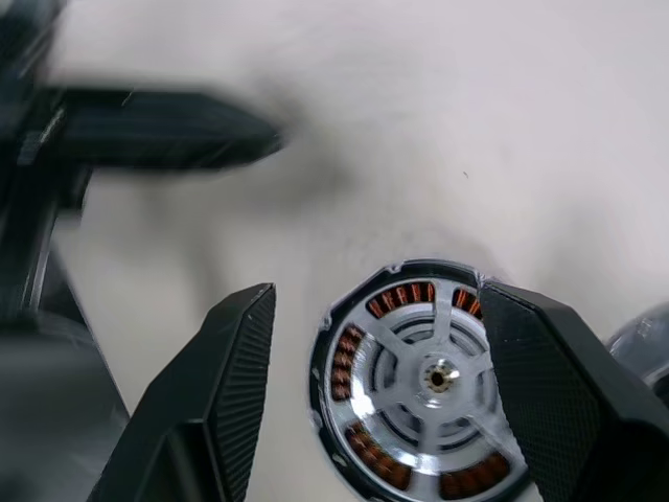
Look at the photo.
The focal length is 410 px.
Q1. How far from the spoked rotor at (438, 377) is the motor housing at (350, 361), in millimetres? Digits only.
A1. 30

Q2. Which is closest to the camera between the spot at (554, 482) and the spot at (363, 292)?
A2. spot at (554, 482)

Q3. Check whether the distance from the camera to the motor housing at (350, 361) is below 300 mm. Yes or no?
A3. Yes.

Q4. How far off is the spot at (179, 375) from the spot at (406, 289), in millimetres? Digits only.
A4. 100

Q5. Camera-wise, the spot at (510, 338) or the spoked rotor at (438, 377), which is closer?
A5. spot at (510, 338)

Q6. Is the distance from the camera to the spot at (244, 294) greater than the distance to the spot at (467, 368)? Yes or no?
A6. No.

